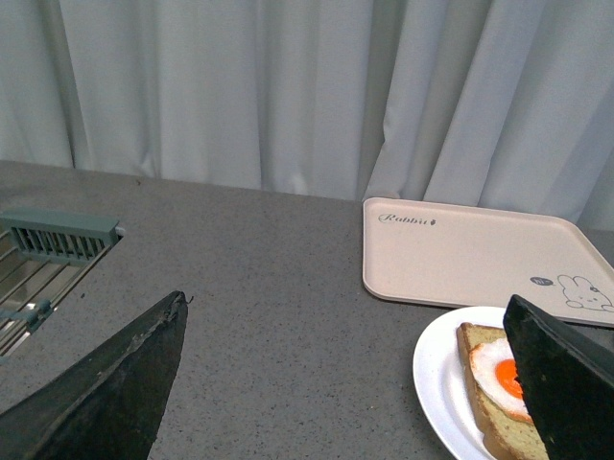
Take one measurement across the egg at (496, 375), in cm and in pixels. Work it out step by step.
Actual size: about 7.1 cm
Endpoints: (487, 343), (507, 413)
Apparent size = sqrt((507 - 487)^2 + (413 - 343)^2) = 73 px
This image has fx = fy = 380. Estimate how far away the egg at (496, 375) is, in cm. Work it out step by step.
Depth = focal length * actual size / apparent size = 380 * 7.1 / 73 = 37.0 cm
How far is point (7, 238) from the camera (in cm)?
62.6
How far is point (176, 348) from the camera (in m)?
0.09
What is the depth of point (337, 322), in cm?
46.2
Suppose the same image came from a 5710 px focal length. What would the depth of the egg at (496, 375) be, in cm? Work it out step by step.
Depth = focal length * actual size / apparent size = 5710 * 7.1 / 73 = 555.4 cm
